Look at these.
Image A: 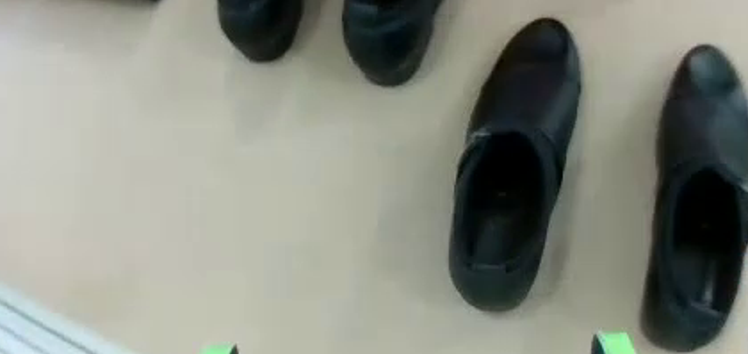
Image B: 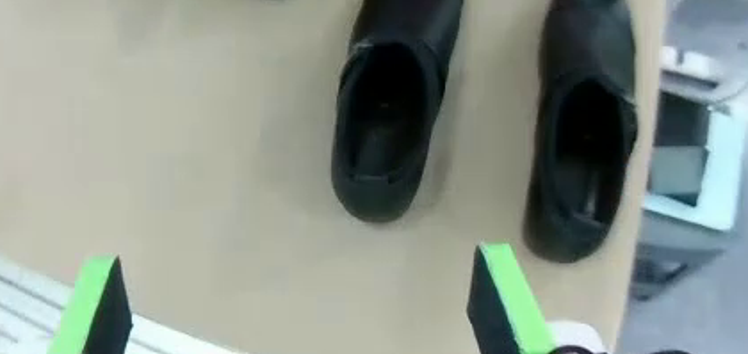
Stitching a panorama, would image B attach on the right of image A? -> yes
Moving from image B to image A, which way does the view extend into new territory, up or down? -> up
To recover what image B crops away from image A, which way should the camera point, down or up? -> up
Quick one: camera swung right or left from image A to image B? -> right
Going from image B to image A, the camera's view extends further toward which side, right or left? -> left
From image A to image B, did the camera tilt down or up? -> down
